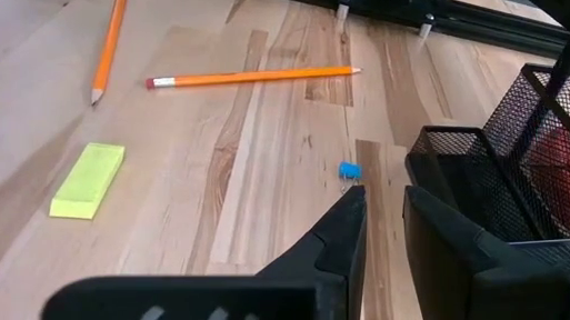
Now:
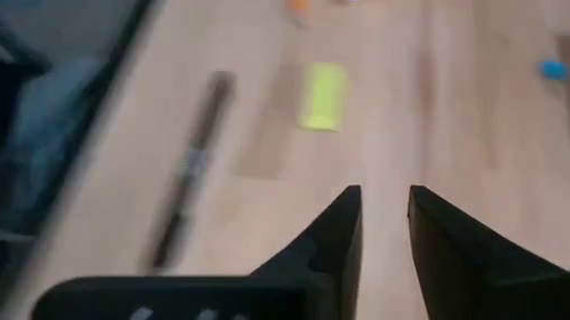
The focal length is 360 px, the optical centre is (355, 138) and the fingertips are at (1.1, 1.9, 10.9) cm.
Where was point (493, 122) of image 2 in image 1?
[284, 217]
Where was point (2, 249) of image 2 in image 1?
out of view
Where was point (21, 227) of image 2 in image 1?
out of view
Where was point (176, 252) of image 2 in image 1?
out of view
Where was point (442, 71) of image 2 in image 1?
[242, 163]
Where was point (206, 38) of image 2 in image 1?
out of view
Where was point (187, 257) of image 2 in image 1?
out of view
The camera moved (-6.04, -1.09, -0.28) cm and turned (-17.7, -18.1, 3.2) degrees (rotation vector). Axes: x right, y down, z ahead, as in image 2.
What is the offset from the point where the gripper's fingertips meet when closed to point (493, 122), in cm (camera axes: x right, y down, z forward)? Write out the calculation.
Match in image 1: (284, 217)
Lens distortion: small
Corrected for the turn = (284, 217) rotated by (17.7, 18.1, -3.2) degrees = (401, 104)
Parallax in x = 401 - 493 = -92 px
Pixels from centre = 401 - 355 = 46 px
Depth = (focal length × move right - pixels from centre × move ahead) / parallax = (360 × (-6.04) - 46 × (-0.28)) / (-92) = (-2174.4 - (-12.88)) / (-92) = -2161.52 / (-92) = 23.5 cm
Right of the camera = (x - centre x) × depth / focal length = (493 - 355) × 23.5 / 360 = 9.0 cm
Down from the camera = (y - centre y) × depth / focal length = (122 - 138) × 23.5 / 360 = -1.0 cm
Offset = (right, down, depth) - fingertips = (9.0, -1.0, 23.5) - (1.1, 1.9, 10.9) = (7.9, -2.9, 12.6) cm
Between the fingers? no
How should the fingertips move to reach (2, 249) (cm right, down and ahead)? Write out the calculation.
Match in image 1: out of view, so can't triangulate
Depth by eye ≈ 18.5 cm
Right of the camera ≈ -18.3 cm
Down from the camera ≈ 5.8 cm
Offset = (right, down, depth) - fingertips = (-18.3, 5.8, 18.5) - (1.1, 1.9, 10.9) = (-19.4, 3.9, 7.6) cm
Between the fingers? no
